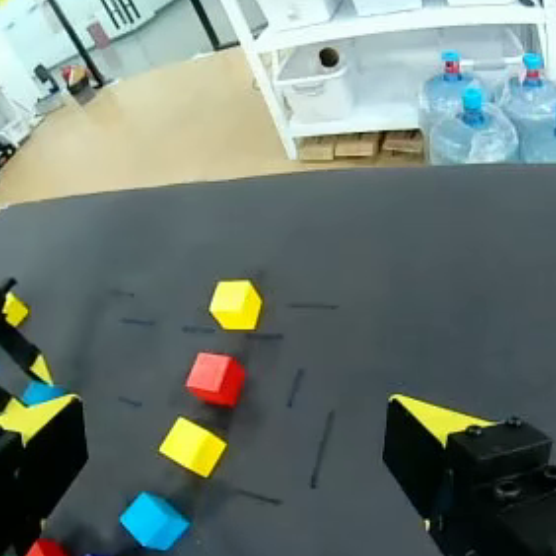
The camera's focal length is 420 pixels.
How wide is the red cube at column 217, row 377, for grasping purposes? 39mm
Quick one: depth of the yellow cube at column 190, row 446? 266mm
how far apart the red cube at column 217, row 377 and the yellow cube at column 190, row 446 56mm
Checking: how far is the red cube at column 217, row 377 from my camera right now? 297mm
